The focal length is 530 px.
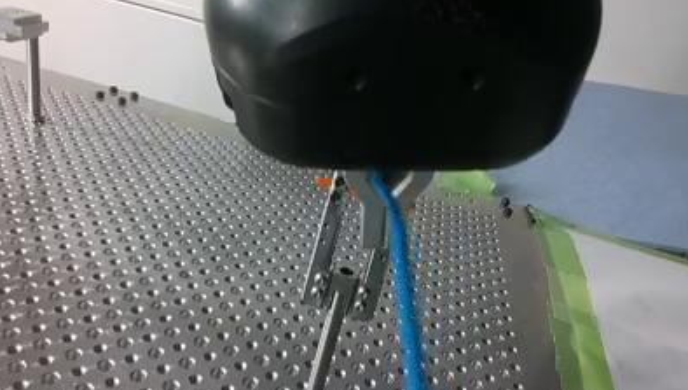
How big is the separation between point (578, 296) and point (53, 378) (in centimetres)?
43.1

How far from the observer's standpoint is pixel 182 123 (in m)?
0.663

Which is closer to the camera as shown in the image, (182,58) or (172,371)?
(172,371)

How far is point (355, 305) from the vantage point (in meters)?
0.228

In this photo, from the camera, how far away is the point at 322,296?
226 mm

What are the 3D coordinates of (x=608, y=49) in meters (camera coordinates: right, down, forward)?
(0.586, -0.321, 1.188)

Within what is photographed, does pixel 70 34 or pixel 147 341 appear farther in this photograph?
pixel 70 34

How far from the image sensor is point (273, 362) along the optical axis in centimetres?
33.3

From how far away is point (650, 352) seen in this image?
44.8cm

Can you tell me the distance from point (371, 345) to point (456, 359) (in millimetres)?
63

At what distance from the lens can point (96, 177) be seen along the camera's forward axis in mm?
496

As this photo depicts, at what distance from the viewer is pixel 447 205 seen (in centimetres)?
62.1

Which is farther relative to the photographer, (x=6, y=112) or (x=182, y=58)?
(x=182, y=58)

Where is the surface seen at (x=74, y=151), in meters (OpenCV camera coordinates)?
(-0.268, -0.043, 0.531)

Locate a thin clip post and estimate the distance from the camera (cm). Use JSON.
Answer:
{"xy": [325, 343], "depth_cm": 23.8}

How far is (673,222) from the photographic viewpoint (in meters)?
0.701

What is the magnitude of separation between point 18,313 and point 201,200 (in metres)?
0.200

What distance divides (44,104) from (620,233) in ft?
2.355

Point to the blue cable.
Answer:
[405,306]
